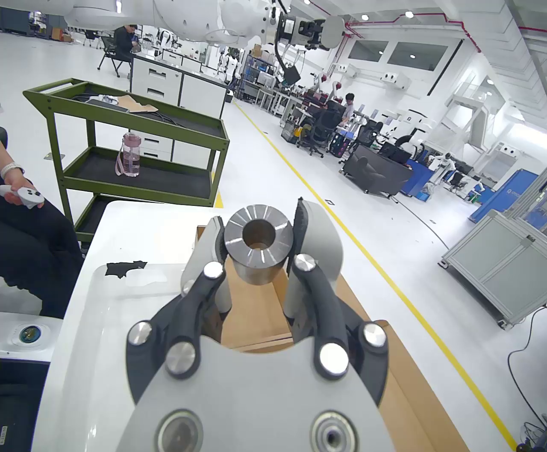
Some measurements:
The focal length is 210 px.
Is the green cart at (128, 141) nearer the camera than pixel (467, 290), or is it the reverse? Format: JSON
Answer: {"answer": "green cart at (128, 141)"}
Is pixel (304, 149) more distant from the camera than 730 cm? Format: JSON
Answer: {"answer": false}
